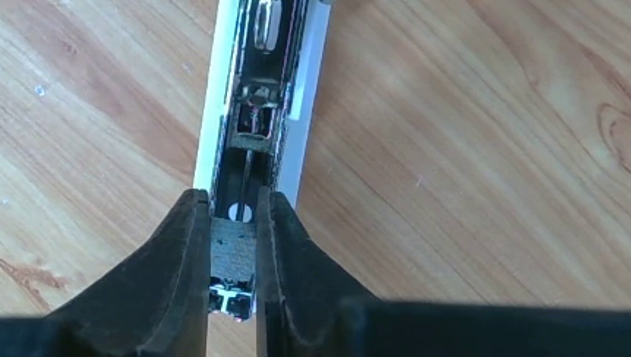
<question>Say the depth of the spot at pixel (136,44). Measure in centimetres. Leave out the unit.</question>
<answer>17.5</answer>
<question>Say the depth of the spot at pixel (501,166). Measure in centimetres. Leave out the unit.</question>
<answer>18.9</answer>
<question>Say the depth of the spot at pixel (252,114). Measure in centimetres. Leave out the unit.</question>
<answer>15.1</answer>
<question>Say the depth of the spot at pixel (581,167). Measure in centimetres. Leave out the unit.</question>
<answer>19.0</answer>
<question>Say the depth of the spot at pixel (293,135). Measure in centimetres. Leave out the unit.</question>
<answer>16.6</answer>
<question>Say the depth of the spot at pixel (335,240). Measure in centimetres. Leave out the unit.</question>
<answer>19.2</answer>
